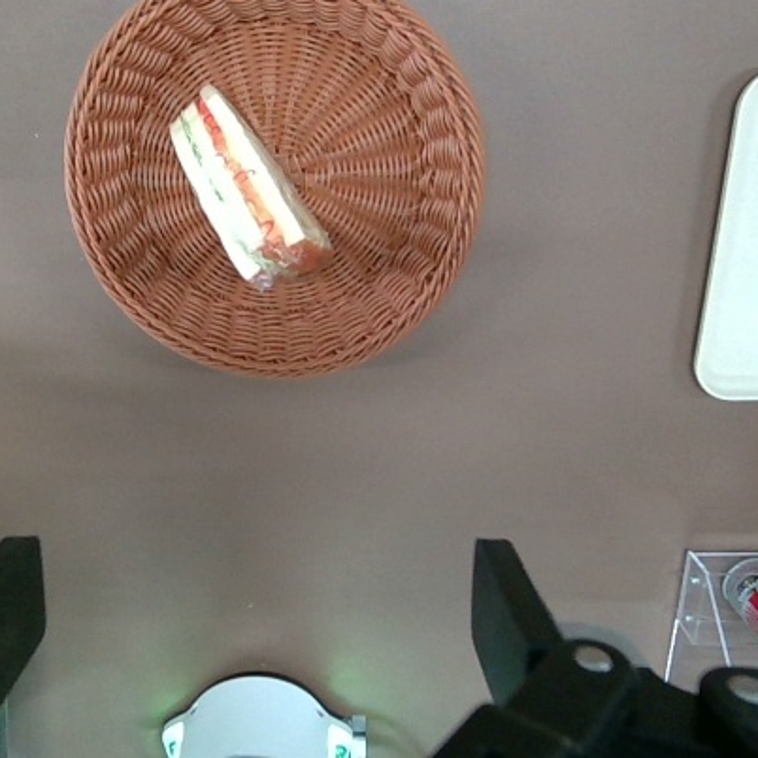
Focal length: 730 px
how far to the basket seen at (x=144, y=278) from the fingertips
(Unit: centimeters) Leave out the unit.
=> 42.1
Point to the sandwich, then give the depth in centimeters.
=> (x=246, y=185), 47.4 cm
